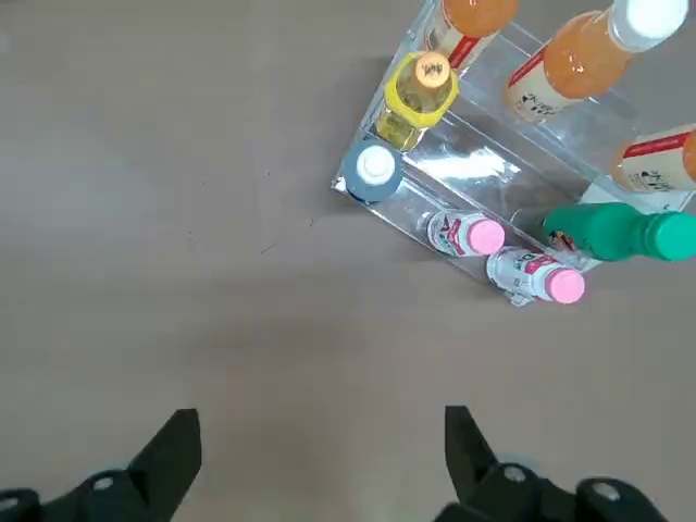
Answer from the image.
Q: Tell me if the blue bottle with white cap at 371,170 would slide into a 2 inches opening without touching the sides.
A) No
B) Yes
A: A
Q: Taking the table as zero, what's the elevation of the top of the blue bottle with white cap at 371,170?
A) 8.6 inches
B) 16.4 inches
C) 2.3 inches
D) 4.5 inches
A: A
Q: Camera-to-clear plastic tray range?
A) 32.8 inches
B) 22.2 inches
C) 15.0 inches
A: B
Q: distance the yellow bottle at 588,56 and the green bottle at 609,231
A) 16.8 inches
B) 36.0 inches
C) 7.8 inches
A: C
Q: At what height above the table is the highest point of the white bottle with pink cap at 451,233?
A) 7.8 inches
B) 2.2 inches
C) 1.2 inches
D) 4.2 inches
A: A
